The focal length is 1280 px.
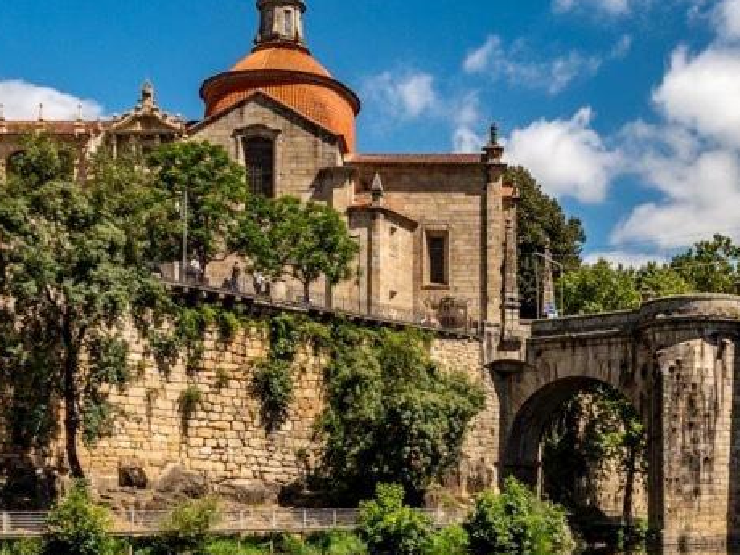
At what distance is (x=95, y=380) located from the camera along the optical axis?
36509 mm

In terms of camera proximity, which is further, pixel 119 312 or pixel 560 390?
pixel 560 390

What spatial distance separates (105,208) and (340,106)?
2599cm

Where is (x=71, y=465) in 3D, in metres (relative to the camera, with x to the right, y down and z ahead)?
(-8.25, 5.23, 36.28)

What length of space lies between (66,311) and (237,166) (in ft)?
52.5

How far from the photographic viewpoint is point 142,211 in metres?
38.2

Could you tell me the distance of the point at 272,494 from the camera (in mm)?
43120

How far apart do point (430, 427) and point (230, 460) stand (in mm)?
6646

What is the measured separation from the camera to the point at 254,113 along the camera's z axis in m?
56.0

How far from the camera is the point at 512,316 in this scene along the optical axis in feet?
171

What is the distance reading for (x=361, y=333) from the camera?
47.2 m

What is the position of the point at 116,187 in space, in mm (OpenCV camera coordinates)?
(-7402, -2639, 38330)

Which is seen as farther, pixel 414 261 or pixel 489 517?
pixel 414 261

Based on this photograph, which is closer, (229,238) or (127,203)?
(127,203)

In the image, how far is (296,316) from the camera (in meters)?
45.7

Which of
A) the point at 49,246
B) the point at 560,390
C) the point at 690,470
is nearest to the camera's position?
the point at 49,246

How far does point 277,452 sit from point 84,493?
12.4 metres

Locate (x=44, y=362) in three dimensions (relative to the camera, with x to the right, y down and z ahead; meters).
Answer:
(-9.01, 2.37, 36.40)

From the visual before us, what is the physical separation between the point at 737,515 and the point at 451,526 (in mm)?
10509

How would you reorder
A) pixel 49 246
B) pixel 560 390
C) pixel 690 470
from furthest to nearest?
pixel 560 390, pixel 690 470, pixel 49 246

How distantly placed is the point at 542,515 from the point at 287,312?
11495 millimetres

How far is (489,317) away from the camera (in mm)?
53510

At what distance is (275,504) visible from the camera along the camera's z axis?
42920mm
